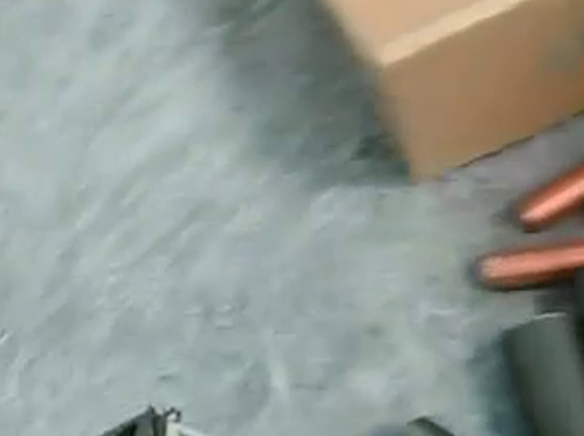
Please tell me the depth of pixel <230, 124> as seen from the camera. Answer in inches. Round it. ~10 inches
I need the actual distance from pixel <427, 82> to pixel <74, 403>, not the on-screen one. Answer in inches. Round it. ~5 inches
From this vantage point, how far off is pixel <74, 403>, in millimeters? ~234 millimeters
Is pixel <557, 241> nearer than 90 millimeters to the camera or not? no
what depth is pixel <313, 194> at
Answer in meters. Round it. ~0.24 meters
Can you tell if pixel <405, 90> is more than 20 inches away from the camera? no
